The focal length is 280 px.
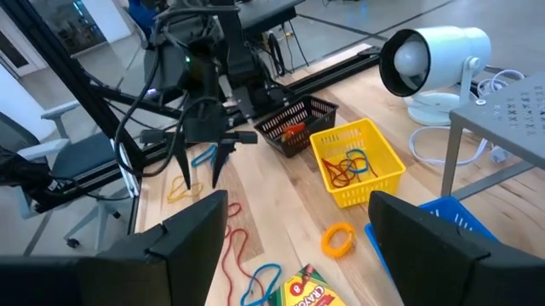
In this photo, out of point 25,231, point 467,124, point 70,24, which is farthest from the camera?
point 70,24

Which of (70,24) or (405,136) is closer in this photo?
(405,136)

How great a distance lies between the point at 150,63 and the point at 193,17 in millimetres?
113

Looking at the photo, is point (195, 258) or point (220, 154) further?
point (220, 154)

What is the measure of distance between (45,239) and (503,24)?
4.36 metres

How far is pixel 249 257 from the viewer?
421 millimetres

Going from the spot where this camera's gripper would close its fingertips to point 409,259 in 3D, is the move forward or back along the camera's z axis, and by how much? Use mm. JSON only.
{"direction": "back", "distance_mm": 29}

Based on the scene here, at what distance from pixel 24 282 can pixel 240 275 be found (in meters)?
0.40

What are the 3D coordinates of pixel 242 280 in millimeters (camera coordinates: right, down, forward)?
(-43, 181, 395)

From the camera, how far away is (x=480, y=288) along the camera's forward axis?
0.184 feet

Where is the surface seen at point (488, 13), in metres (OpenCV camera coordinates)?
(2.234, -1.454, 2.837)

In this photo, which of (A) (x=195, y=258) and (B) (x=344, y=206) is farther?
(B) (x=344, y=206)

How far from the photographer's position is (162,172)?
68.8 centimetres

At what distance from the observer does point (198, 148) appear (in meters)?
0.73

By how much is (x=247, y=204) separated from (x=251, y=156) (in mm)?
141

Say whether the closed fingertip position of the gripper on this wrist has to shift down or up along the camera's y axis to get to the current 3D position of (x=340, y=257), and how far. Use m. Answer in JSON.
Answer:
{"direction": "down", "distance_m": 0.123}

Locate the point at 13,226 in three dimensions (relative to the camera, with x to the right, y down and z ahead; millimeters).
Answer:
(-2271, 641, 2409)

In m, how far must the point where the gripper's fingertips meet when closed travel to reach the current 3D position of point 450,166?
0.32

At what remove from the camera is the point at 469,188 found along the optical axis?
0.40 metres

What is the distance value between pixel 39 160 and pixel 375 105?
5.214 ft

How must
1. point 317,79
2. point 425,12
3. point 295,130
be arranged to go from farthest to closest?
point 425,12
point 317,79
point 295,130

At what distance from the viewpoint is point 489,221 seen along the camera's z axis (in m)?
0.35

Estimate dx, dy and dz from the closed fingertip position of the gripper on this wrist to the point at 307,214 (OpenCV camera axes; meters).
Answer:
(0.047, 0.081, 0.343)

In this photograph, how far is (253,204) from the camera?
508mm

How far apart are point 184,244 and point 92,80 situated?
67.4cm

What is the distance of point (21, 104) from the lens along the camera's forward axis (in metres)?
2.88

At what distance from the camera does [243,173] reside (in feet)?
1.92
